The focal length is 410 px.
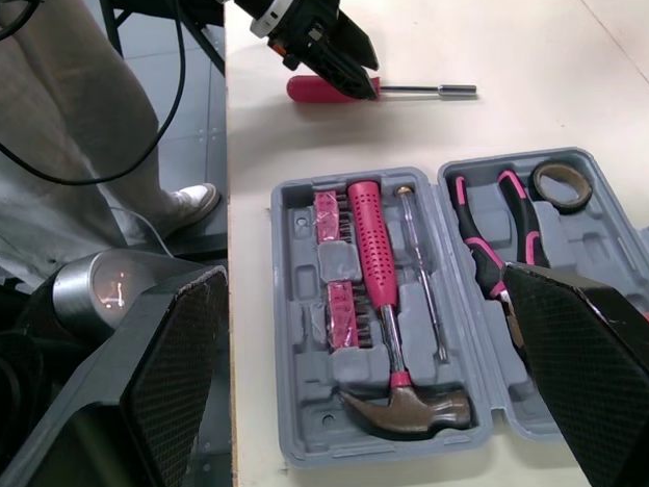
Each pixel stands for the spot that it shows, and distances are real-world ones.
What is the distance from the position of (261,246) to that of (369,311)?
10.0 cm

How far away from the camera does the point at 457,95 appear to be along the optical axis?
37.7 centimetres

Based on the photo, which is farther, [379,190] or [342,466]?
[379,190]

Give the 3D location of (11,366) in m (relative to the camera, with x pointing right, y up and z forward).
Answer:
(-0.222, -0.087, 0.285)

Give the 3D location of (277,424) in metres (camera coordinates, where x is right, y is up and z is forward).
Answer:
(-0.029, -0.112, 0.249)

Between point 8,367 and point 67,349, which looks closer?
point 8,367

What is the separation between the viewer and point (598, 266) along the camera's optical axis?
26.9cm

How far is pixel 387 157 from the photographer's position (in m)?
0.347

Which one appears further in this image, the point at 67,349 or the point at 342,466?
the point at 67,349

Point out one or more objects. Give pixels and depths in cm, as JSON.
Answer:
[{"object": "pliers", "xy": [484, 267], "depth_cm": 27.1}, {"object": "hammer", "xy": [372, 256], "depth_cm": 28.1}]

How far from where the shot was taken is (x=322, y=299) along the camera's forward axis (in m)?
0.277

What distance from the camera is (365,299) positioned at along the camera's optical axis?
0.903 feet

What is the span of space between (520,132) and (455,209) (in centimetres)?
11.4

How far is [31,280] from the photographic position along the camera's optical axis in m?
0.665

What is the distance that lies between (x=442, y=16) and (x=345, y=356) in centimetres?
38.9

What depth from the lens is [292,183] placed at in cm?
31.7

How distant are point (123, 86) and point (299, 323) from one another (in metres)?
0.676

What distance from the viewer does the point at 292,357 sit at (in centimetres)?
25.7
